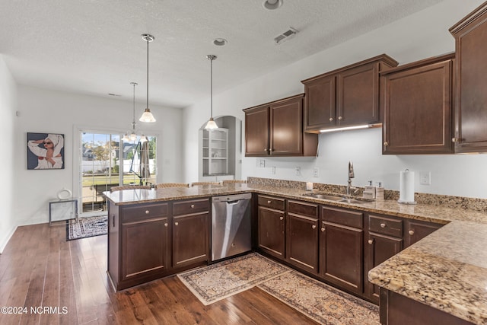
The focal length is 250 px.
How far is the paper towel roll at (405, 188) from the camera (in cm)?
239.3
